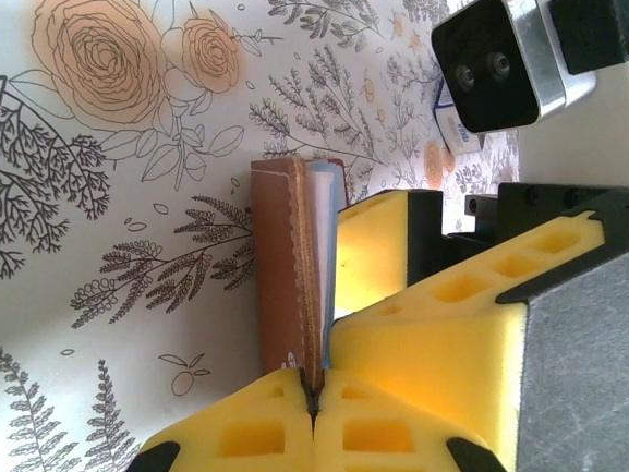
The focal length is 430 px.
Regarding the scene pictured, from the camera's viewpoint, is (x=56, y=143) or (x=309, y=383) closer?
(x=309, y=383)

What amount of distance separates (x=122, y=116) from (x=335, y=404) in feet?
0.336

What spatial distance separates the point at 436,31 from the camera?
152 mm

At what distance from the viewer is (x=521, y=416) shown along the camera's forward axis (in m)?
0.078

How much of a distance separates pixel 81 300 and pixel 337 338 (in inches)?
2.84

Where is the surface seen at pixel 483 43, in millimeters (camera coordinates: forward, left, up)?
(136, -54, 62)

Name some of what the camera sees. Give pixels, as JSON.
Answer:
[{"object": "small pale card", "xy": [456, 129]}]

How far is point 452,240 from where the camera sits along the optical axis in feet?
0.607

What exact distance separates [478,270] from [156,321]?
0.096 metres

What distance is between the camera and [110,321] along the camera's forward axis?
0.120 m

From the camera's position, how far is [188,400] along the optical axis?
0.141 meters

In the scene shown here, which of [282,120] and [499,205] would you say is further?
[282,120]

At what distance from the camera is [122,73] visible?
124 mm

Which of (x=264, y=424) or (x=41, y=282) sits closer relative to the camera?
(x=264, y=424)

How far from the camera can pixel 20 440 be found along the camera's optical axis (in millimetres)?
101

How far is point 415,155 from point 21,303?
25.9cm

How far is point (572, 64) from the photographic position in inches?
4.72

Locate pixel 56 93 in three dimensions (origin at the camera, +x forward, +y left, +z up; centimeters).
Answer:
(10.9, 6.8, 3.8)
